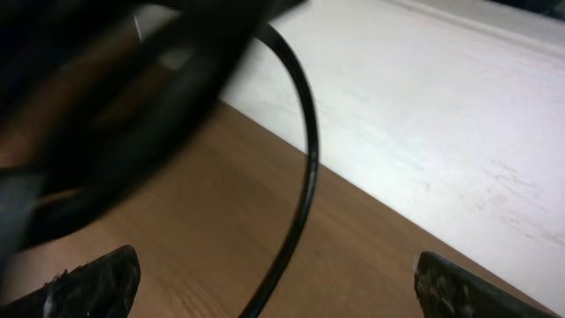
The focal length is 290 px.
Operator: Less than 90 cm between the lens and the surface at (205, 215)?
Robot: Yep
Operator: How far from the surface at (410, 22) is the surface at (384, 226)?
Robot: 37.7 cm or so.
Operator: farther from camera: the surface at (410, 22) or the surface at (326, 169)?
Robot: The surface at (326, 169) sits farther back.
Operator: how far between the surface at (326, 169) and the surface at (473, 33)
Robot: Around 38.3 cm, point to point.
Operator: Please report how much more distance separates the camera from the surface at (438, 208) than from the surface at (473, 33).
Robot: 15.9 cm behind.
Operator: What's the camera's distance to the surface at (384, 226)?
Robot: The surface at (384, 226) sits about 58.2 cm away.
